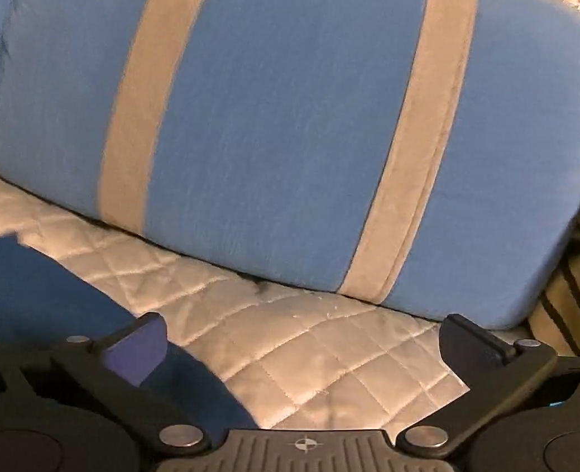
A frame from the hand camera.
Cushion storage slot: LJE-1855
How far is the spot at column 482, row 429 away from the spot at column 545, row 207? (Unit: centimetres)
33 centimetres

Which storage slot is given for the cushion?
LJE-1855

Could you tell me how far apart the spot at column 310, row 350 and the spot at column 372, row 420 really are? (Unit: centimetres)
7 centimetres

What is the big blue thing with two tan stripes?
It looks like a padded cushion or pillow.

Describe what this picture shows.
A two-fingered gripper is open above a light quilted surface, with a blue cushion with tan stripes behind it and dark blue fabric at the lower left.

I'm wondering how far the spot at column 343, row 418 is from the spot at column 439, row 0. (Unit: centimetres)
32 centimetres

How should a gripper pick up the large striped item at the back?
Pinch a fold of its soft fabric near an edge or corner and lift slowly, since it is too bulky to grip across.

